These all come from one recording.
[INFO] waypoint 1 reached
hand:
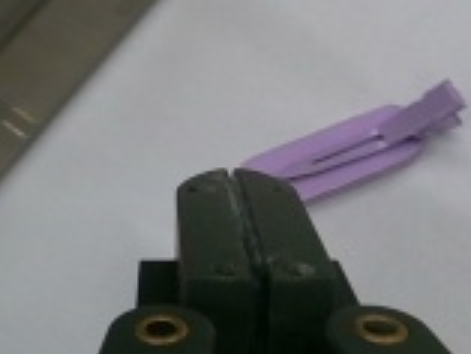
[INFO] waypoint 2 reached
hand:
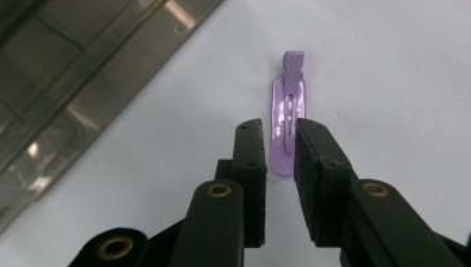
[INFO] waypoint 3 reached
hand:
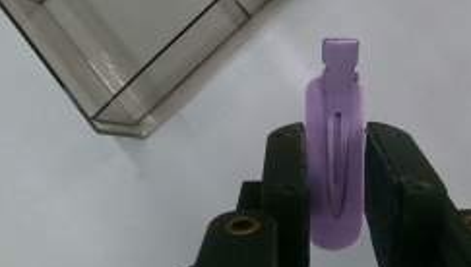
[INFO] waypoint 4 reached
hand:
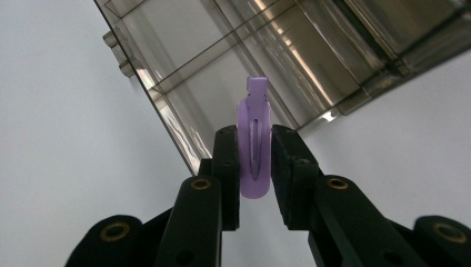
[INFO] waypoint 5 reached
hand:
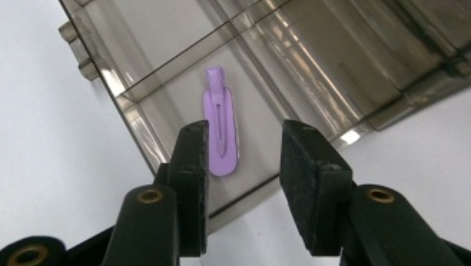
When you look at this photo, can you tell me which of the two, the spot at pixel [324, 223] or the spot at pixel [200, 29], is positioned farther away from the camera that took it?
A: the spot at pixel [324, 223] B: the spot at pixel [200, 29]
B

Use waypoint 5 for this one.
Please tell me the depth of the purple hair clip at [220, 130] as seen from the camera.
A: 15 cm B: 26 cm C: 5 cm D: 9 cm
A

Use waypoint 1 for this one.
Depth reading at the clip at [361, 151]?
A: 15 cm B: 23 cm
A

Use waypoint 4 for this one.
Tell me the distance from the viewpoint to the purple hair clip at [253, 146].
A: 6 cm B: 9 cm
B

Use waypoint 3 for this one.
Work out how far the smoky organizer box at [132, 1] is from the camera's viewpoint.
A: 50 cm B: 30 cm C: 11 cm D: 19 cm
D

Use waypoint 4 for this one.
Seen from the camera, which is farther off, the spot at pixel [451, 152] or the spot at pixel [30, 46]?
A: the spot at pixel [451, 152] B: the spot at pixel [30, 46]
B

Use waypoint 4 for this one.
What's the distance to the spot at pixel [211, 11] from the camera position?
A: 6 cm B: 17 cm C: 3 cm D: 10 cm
B

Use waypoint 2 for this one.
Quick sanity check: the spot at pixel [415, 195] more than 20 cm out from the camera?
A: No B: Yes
A

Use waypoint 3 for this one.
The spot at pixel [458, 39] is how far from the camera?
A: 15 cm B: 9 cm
A

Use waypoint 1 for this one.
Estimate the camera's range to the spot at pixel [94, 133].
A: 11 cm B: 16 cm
B

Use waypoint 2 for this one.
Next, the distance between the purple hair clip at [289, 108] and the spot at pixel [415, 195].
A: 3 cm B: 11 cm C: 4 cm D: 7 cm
D

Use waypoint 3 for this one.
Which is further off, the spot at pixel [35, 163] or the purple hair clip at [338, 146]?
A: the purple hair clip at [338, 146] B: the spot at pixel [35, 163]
B

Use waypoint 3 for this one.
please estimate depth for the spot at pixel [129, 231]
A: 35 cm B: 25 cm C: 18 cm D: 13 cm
C

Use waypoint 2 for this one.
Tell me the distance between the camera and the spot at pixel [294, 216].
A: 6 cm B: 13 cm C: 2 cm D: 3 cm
B

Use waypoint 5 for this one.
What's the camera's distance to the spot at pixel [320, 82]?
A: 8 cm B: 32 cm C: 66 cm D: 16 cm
D

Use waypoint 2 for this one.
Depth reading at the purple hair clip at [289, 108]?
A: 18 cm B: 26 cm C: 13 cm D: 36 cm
C

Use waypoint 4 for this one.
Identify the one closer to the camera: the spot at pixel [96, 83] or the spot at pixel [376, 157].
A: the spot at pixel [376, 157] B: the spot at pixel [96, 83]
A

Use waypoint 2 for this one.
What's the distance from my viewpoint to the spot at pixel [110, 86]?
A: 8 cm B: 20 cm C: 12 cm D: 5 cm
C

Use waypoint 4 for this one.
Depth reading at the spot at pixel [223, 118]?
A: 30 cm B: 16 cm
B

